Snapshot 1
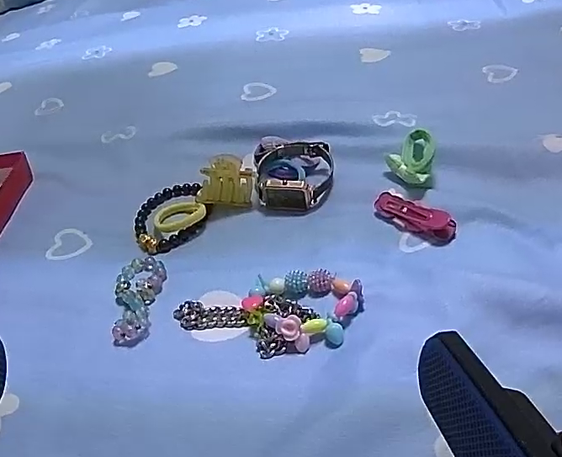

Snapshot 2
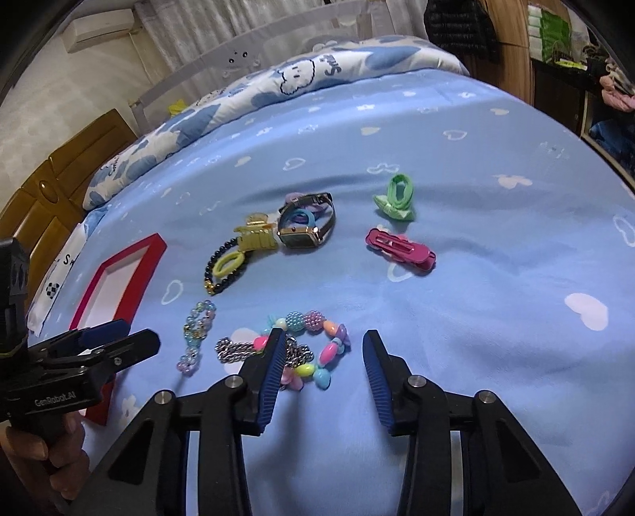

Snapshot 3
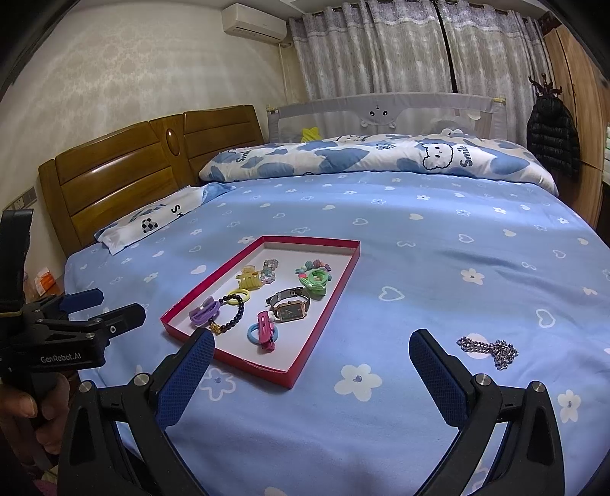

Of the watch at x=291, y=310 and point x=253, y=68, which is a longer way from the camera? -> point x=253, y=68
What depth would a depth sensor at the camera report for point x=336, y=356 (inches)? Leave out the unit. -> 9.1
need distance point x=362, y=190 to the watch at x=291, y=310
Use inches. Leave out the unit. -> 23.8
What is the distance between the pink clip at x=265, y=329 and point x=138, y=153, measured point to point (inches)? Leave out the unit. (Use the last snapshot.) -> 54.0
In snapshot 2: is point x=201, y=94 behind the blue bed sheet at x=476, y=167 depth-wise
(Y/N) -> Y
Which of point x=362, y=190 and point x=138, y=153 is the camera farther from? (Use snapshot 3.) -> point x=138, y=153
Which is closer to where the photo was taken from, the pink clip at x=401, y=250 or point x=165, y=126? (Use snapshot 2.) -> pink clip at x=401, y=250
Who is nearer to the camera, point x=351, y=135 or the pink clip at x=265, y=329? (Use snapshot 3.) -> pink clip at x=265, y=329
